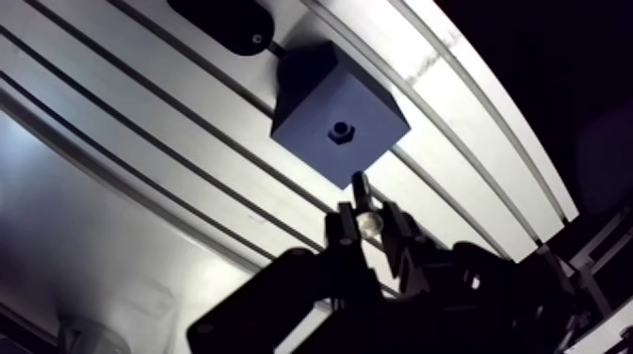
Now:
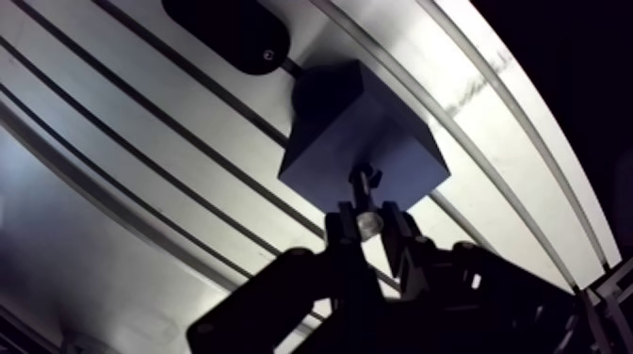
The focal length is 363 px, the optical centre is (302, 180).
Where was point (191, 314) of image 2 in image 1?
[186, 282]
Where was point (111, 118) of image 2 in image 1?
[114, 98]
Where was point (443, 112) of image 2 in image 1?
[403, 82]
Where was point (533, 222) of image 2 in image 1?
[491, 178]
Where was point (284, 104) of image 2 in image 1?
[269, 80]
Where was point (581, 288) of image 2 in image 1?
[544, 242]
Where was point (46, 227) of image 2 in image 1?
[46, 208]
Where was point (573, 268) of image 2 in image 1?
[533, 222]
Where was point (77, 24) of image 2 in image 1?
[83, 14]
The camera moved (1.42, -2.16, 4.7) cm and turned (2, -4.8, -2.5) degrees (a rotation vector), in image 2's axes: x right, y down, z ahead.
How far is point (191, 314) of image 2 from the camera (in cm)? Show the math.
Same point in image 1: (186, 282)
Lens distortion: too large to triangulate
Depth ≈ 41.7 cm
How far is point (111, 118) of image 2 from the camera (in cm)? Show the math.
Same point in image 1: (114, 98)
Lens distortion: too large to triangulate
Depth ≈ 28.4 cm
